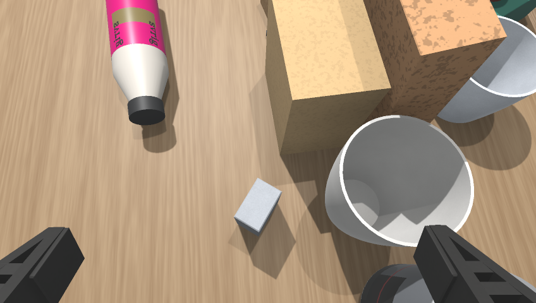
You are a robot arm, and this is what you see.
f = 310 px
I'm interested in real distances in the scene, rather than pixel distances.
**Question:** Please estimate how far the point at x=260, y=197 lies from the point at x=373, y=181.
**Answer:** 11.0 centimeters

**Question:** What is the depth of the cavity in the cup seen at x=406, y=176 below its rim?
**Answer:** 10.4 centimeters

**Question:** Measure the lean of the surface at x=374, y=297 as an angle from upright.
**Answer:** 0°

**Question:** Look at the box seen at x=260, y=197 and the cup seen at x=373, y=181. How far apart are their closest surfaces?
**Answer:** 3.2 centimeters

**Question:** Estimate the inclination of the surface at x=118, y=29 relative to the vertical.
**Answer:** 68°

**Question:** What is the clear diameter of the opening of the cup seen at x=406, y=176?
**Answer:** 7.4 centimeters

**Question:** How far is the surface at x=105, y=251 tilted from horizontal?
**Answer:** 0°

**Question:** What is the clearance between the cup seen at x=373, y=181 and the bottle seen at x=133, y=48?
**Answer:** 15.2 centimeters

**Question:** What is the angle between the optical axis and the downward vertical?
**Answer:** 19°

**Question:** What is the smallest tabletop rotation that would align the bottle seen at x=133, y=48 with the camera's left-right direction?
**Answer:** 76°

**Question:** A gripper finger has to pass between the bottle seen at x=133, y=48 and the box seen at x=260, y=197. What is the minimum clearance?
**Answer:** 10.4 centimeters

